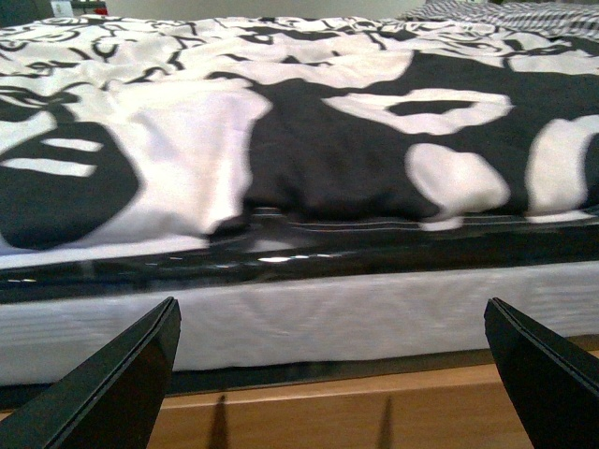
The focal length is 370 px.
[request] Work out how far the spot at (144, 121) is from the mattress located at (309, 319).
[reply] about 14.0 centimeters
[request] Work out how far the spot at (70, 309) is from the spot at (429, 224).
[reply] about 17.2 centimeters
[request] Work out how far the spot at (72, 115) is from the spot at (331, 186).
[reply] about 16.7 centimeters
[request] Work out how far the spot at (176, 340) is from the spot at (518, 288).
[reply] about 17.4 centimeters
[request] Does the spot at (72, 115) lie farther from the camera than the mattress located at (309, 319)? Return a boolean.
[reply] true
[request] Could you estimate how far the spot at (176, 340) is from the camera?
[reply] about 9.9 centimeters
